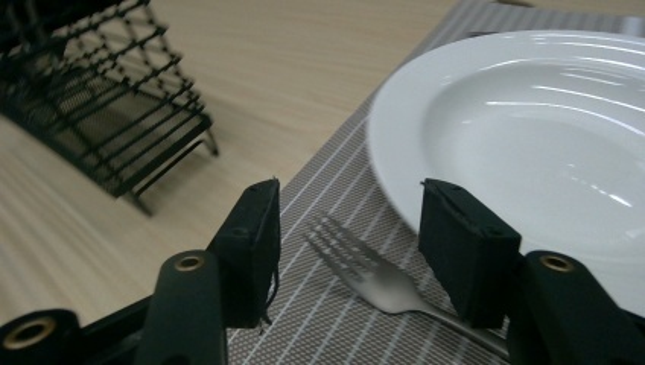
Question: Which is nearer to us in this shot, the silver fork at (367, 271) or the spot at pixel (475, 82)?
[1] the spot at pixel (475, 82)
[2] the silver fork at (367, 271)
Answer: 2

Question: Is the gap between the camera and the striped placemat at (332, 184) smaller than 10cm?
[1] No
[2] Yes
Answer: 1

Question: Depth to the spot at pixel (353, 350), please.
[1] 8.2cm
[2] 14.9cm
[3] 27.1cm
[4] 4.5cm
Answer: 2

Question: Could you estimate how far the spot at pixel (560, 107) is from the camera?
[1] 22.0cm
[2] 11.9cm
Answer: 1

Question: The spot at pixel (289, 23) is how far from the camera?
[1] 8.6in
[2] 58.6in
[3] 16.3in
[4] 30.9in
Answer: 3

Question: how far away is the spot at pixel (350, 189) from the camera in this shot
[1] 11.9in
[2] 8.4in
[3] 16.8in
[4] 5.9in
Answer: 2

